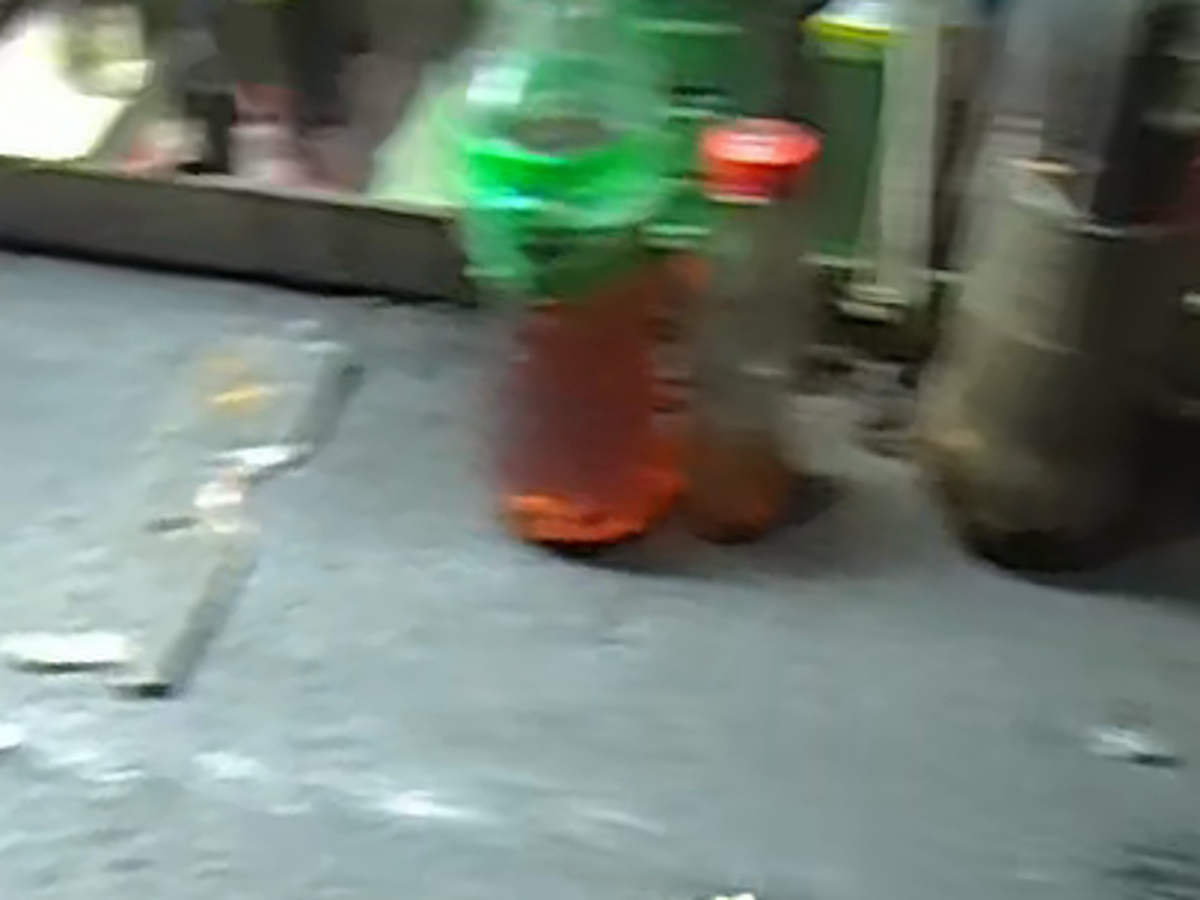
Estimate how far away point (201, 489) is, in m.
0.80
